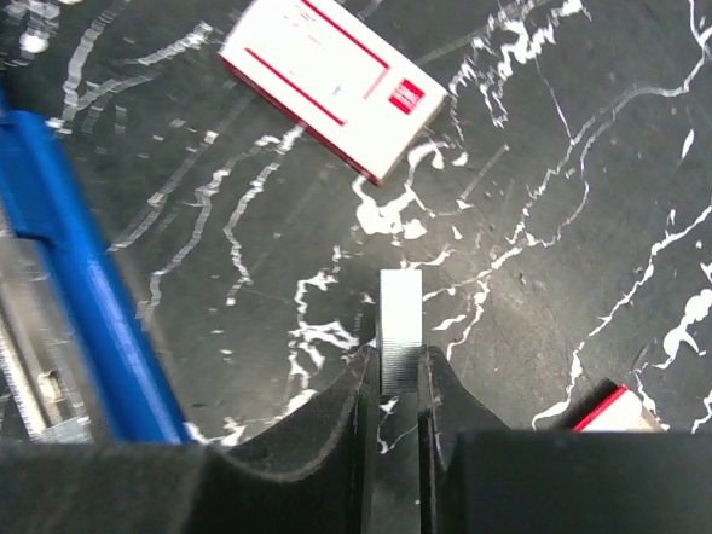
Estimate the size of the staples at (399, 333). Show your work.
True span: about 3.6 cm
Opposite edges: (399, 270), (399, 396)
Apparent span = 396 - 270 = 126 px
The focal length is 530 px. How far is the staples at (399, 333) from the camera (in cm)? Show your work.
Distance from the camera = focal length * true span / apparent span = 530 * 3.6 / 126 = 15.1 cm
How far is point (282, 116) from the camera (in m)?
0.186
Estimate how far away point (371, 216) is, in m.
0.188
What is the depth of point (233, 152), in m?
0.185
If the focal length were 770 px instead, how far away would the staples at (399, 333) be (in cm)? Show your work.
Distance from the camera = focal length * true span / apparent span = 770 * 3.6 / 126 = 22.0 cm
